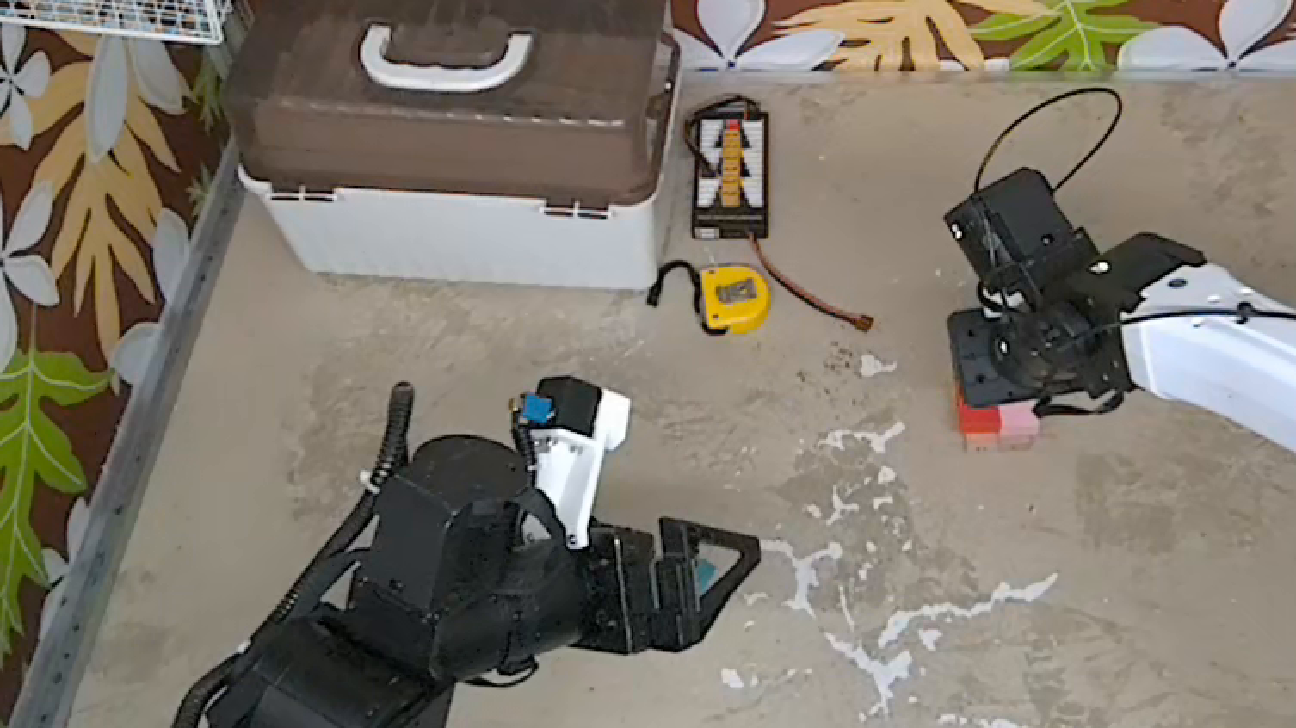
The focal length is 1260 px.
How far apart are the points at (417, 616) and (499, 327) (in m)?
0.489
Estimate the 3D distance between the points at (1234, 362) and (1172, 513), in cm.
38.5
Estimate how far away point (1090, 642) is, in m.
0.887
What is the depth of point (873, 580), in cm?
91.5
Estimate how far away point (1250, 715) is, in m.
0.862
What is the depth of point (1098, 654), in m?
0.887
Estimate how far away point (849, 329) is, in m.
1.052
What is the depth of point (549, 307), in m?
1.067
